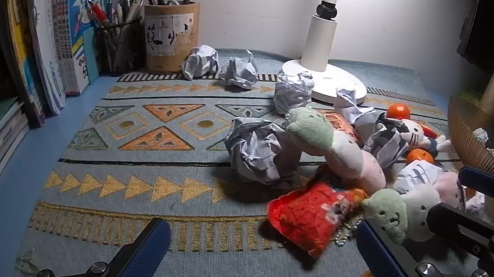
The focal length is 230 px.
### Hooking the tan cup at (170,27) and towing it leftward across the picture would take it which way, away from the centre or toward the centre?
away from the centre

### To hold on to the tan cup for as long as possible while panning, which way should the camera go, left or right?
left

